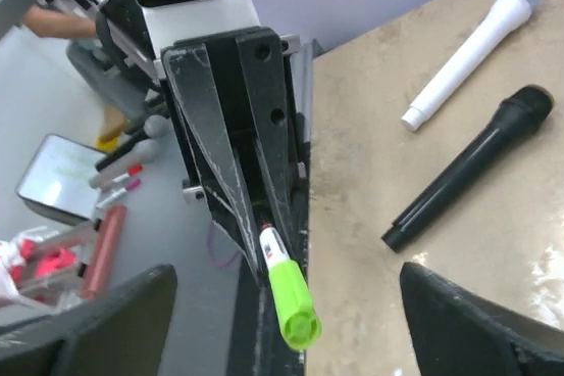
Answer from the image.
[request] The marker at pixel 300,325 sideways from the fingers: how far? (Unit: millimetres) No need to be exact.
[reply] right 4 mm
